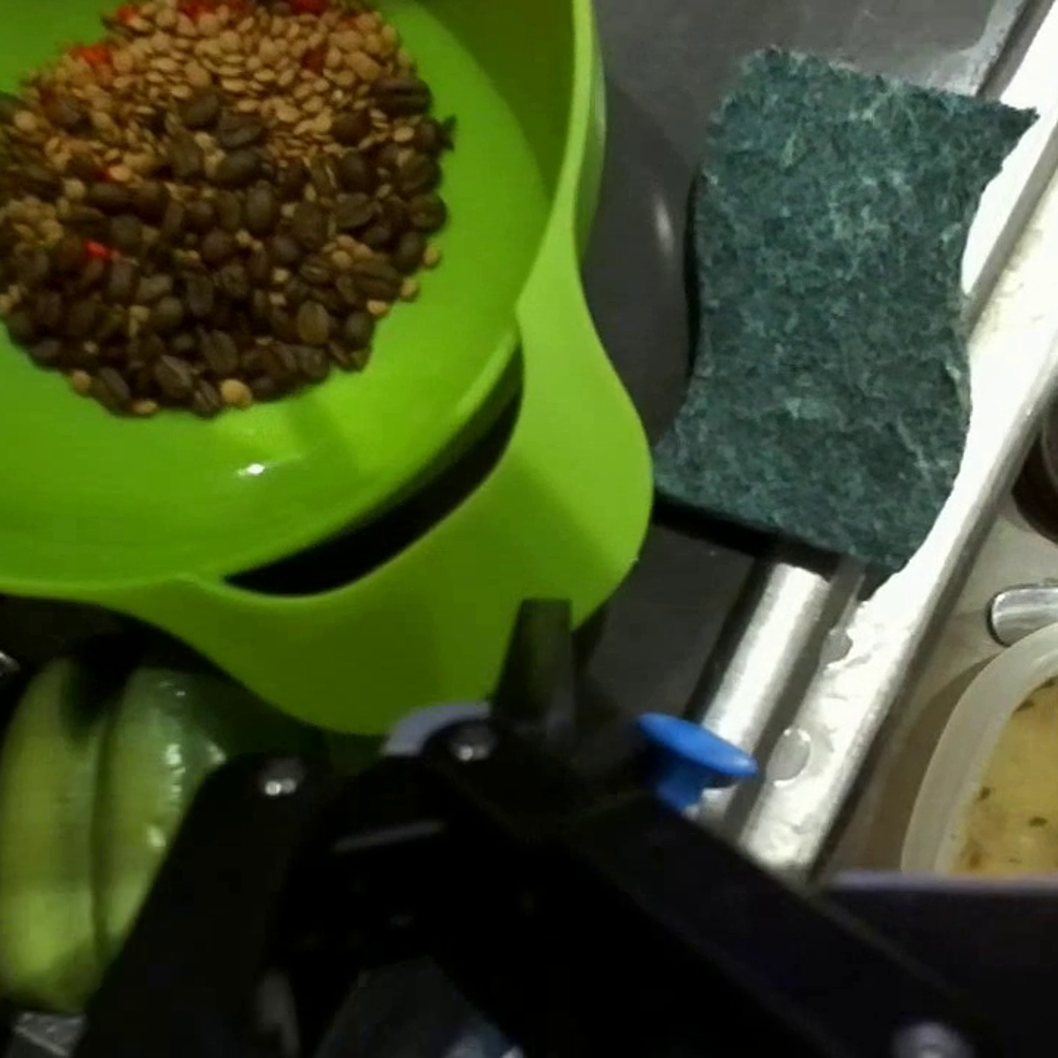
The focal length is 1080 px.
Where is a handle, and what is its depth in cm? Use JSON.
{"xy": [1026, 604], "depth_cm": 38.8}
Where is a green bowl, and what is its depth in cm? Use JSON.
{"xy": [27, 494], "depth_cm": 23.1}
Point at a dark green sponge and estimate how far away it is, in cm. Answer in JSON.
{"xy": [811, 445], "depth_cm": 24.6}
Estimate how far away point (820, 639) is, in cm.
26.2
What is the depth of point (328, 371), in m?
0.265
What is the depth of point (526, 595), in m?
0.186
